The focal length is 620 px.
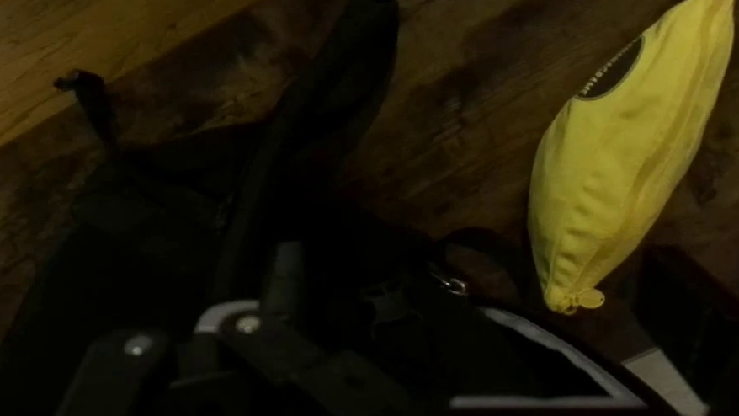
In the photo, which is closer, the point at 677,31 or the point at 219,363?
the point at 219,363

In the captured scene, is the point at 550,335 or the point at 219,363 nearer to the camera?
the point at 219,363

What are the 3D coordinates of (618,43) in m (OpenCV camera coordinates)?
(0.159, -0.105, 0.399)

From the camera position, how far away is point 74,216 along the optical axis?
0.394m

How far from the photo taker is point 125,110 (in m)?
0.407

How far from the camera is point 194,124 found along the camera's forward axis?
41.1 centimetres

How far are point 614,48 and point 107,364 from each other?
382 millimetres

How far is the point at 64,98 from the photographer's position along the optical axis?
40.4cm

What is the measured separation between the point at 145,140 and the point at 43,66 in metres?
0.077

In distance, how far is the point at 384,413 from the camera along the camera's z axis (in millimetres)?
84

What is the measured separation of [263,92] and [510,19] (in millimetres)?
164

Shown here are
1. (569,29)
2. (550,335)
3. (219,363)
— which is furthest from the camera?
(569,29)

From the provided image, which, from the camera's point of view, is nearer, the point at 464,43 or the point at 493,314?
the point at 493,314

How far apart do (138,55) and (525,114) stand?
0.255 metres

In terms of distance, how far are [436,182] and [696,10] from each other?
0.182 metres

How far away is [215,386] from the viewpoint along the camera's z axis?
110mm

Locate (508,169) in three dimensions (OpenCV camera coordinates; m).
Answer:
(0.095, -0.026, 0.422)

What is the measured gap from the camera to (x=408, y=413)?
0.085m

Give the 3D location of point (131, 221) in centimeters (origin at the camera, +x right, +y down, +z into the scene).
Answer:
(-14.5, 0.9, 37.5)

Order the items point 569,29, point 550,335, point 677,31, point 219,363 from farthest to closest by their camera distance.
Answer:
1. point 569,29
2. point 677,31
3. point 550,335
4. point 219,363

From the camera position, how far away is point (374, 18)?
1.240 ft

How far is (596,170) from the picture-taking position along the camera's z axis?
14.81 inches

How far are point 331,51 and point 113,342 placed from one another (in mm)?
297
